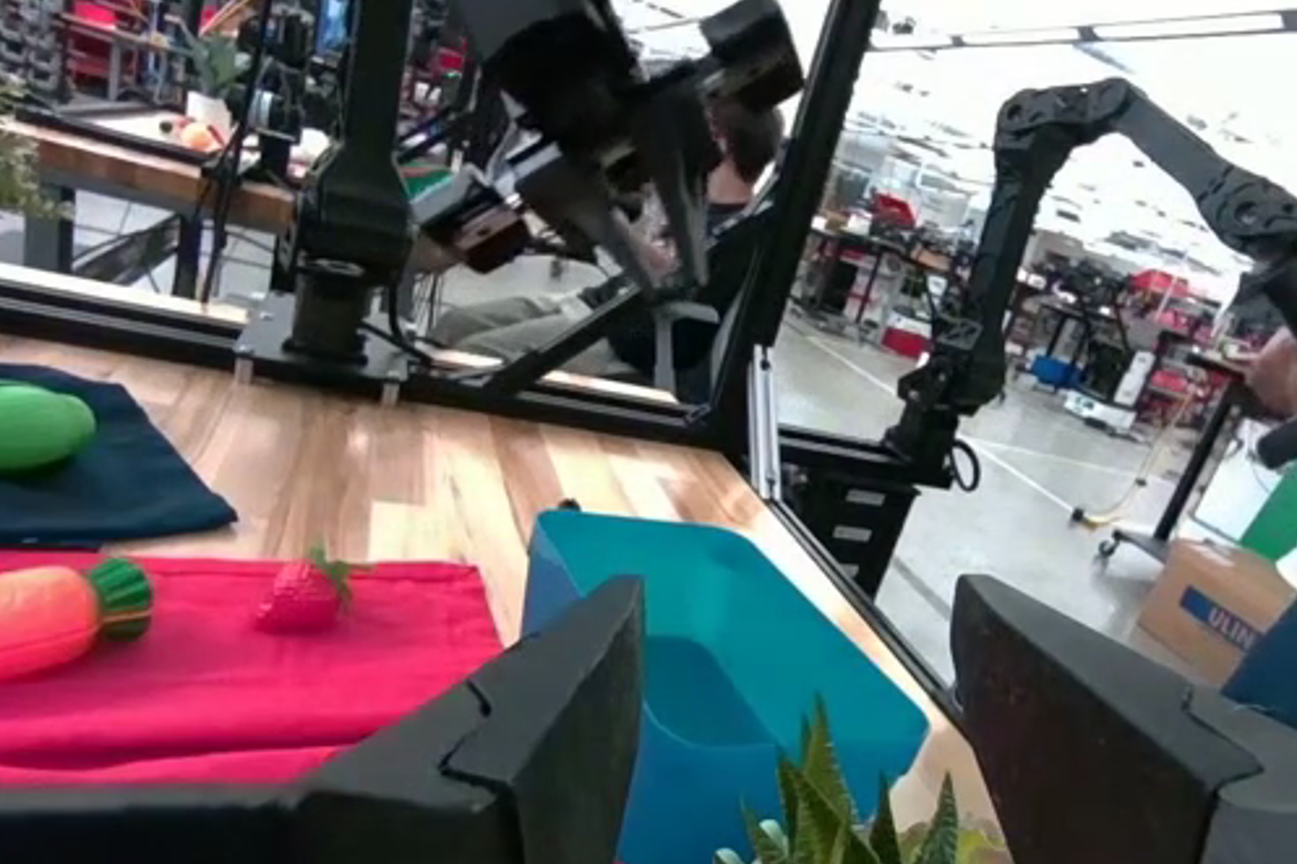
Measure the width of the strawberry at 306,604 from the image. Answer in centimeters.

3.1 cm.

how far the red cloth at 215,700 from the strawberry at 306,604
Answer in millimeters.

67 mm.

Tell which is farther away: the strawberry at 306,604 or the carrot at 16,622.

The strawberry.

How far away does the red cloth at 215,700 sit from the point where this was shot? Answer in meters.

0.327 m.

